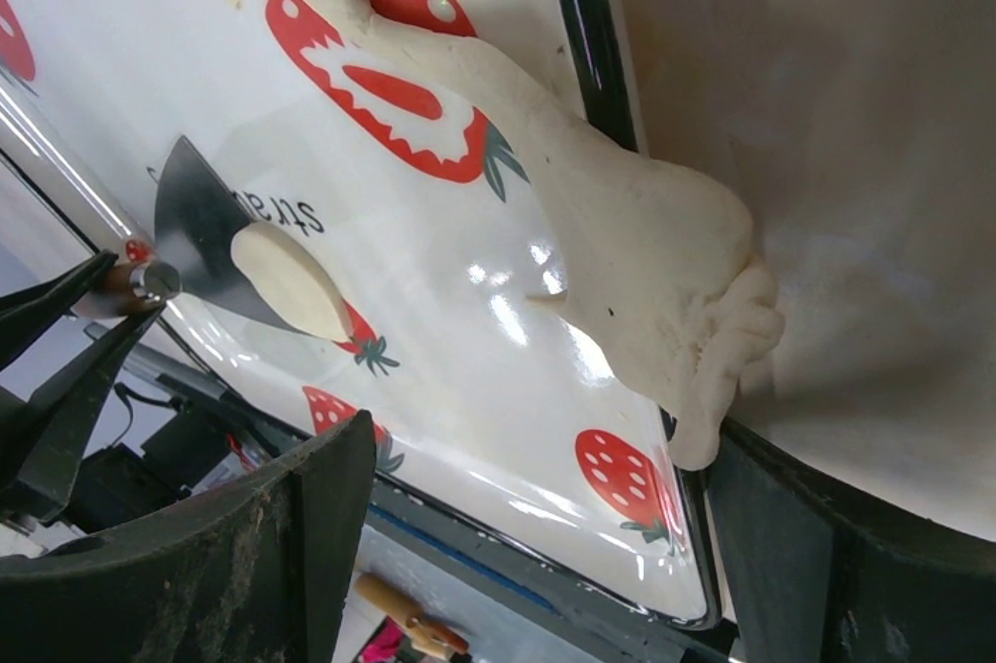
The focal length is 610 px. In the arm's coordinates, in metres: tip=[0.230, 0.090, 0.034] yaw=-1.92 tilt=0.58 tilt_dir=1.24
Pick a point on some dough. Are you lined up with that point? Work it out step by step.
Dough: pixel (282, 269)
Going straight down, the gripper lands at: (583, 369)
Gap right in the picture ~ -0.123 m
Gap up in the picture ~ -0.025 m (measured parallel to the ground, though from here the point appears above the landing spot)
Picture right, in the arm's axes = (cos(yaw), sin(yaw)) = (cos(-1.92), sin(-1.92)) = (-0.342, -0.940)
Picture up, in the arm's axes = (-sin(yaw), cos(yaw)) = (0.940, -0.342)
Move = gap right * picture right + gap up * picture up = -0.123 * (-0.342, -0.940) + (-0.025) * (0.940, -0.342) = (0.019, 0.124) m
Target = tip + move = (0.230, 0.090) + (0.019, 0.124) = (0.249, 0.214) m
Distance to move = sqrt(0.019**2 + 0.124**2) = 0.125 m
Lined up (within 0.02 m)? 0.125 >= 0.02, so no
